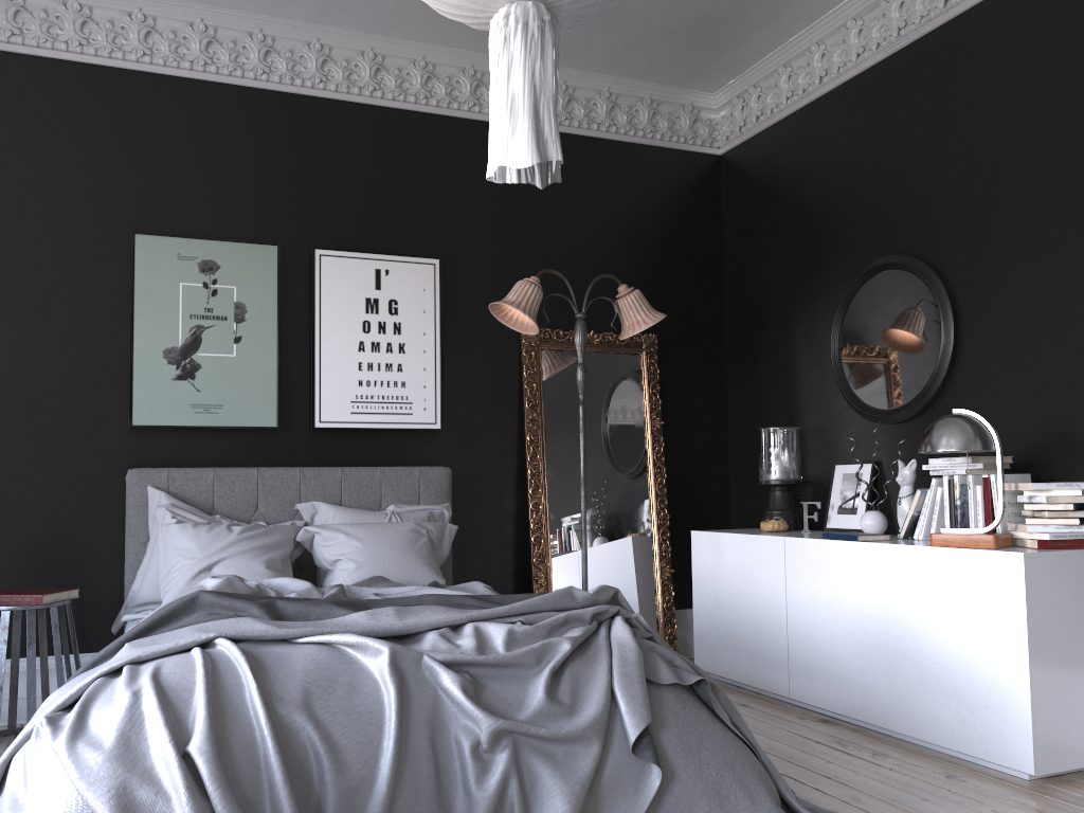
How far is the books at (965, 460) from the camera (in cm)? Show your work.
Edges: (928, 461), (1012, 459)
Actual size ≈ 39.2 cm
Apparent size = √((1012 − 928)² + (461 − 459)²) = 84 px
Focal length ≈ 940 px
Depth = focal length × actual size / apparent size = 940 × 39.2 / 84 = 438.7 cm
